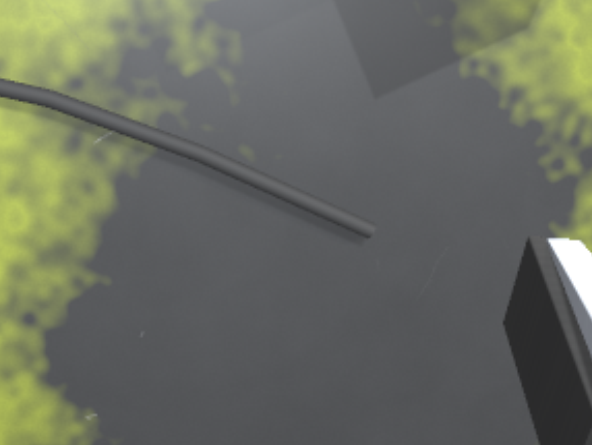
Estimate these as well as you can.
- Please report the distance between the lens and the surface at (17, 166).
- 0.252 m
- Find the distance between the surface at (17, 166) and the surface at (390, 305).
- 0.122 m
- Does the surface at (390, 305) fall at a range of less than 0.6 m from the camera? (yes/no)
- Yes
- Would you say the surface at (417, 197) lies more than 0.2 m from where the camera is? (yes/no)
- Yes
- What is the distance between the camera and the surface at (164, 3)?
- 0.246 m
